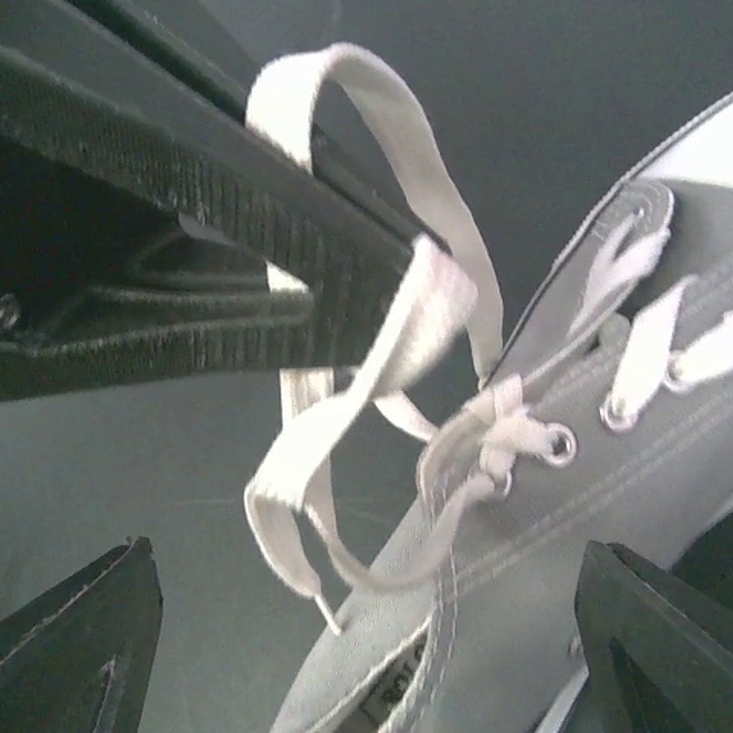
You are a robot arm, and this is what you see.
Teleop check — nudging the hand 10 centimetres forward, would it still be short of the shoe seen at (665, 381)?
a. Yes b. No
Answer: b.
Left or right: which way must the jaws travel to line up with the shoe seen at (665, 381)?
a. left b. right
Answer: b.
